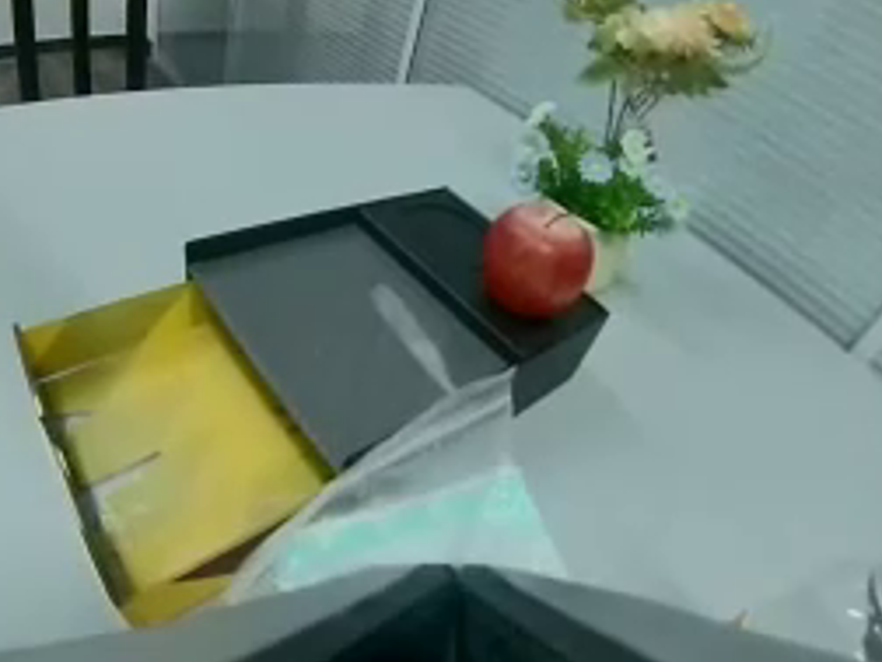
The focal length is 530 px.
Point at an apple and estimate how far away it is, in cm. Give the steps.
Position in the image: (540, 257)
Opposite edges: (487, 229), (583, 293)
Apparent size = sqrt((583 - 487)^2 + (293 - 229)^2) = 115 px
Real size ≈ 7.8 cm
Distance from the camera = focal length * real size / apparent size = 530 * 7.8 / 115 = 35.9 cm
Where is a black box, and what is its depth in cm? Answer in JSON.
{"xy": [372, 320], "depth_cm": 35.6}
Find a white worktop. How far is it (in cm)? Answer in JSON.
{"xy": [1, 225], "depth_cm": 39.7}
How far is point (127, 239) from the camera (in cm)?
43.4
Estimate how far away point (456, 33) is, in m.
1.111
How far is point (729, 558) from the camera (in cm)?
35.3
